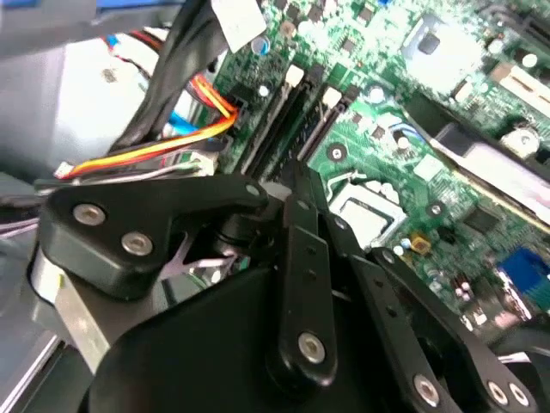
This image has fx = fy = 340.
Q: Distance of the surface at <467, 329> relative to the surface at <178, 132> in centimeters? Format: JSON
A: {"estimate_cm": 14.0}
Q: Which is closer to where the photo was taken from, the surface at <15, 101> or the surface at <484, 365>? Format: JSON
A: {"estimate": "surface at <484, 365>"}
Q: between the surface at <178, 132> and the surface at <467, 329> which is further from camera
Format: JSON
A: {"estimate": "surface at <178, 132>"}
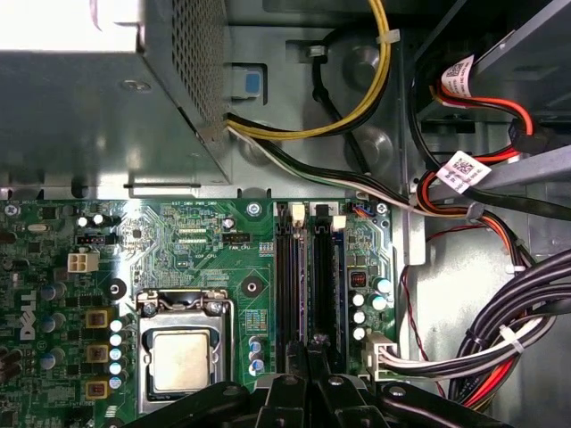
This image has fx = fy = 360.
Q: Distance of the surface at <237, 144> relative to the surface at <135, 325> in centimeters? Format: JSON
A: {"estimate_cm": 11.8}
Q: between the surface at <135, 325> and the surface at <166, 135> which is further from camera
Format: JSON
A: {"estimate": "surface at <135, 325>"}
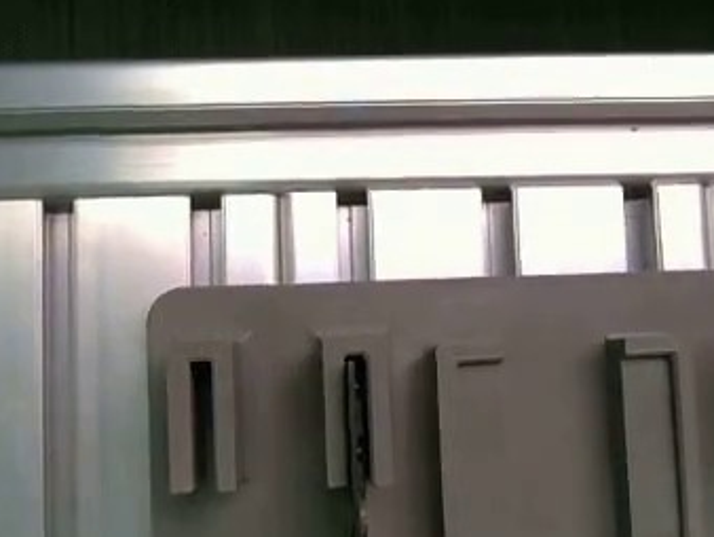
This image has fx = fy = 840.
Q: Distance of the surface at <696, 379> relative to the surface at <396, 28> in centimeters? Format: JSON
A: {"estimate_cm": 94.8}
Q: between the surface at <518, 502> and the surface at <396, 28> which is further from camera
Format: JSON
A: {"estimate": "surface at <396, 28>"}
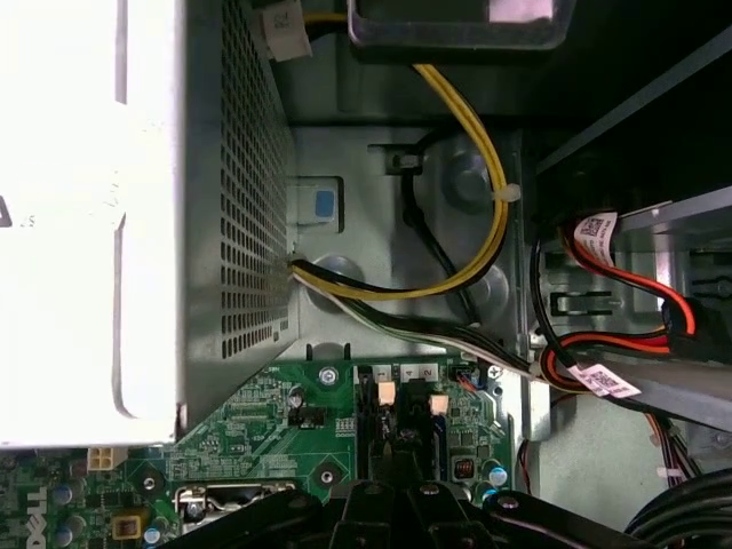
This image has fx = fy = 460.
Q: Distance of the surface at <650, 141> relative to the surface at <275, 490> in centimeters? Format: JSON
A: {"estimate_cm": 18.8}
